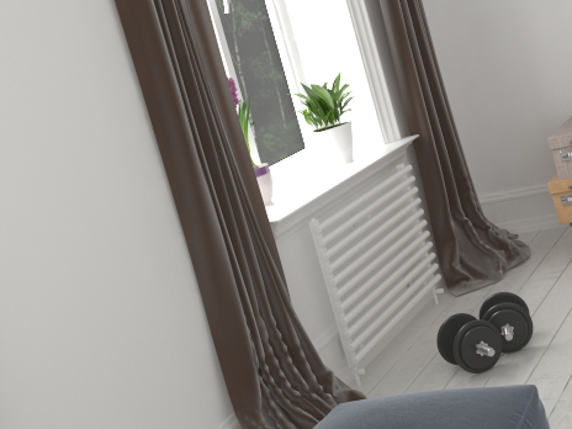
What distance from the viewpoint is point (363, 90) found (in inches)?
180

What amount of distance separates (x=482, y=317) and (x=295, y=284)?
0.68m

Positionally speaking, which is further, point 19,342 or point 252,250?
point 252,250

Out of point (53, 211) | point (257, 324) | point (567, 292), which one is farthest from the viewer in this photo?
point (567, 292)

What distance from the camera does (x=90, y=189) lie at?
9.52 feet

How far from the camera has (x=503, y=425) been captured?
223cm

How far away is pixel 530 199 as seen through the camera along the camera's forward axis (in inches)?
206

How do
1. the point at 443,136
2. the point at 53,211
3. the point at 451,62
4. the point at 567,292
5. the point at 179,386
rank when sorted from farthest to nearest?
the point at 451,62 > the point at 443,136 > the point at 567,292 > the point at 179,386 > the point at 53,211

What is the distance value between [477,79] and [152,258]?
102 inches

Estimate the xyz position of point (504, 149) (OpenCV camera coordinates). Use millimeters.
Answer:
(1062, -313, 5239)

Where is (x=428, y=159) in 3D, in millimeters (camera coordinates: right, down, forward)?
(611, -235, 4657)

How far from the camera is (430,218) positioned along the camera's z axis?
469cm

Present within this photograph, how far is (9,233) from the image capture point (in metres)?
2.63

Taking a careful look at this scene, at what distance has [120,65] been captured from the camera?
121 inches

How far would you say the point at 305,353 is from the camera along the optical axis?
3480 mm

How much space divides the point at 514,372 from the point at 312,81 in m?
1.70

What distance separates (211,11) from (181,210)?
3.99 feet

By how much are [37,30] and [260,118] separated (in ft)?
5.49

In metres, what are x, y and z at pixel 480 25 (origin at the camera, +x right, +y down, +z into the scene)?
(0.92, -0.90, 5.12)

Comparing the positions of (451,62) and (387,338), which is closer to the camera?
(387,338)

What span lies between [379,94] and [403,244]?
646 millimetres

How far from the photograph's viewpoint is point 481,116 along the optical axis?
525 centimetres

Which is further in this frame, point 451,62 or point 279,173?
point 451,62
